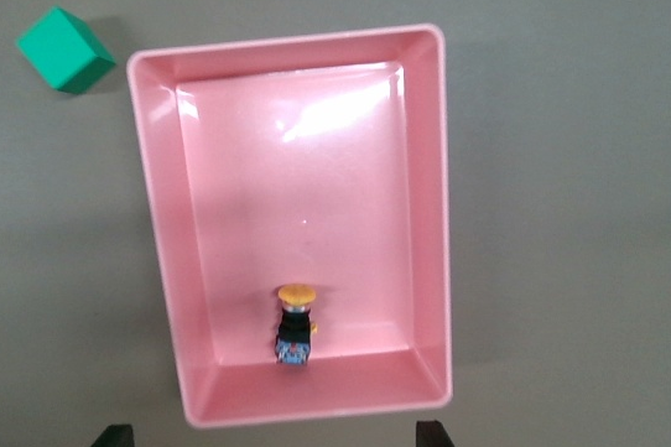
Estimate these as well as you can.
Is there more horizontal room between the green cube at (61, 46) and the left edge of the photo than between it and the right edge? No.
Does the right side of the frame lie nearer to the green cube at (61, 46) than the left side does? No.
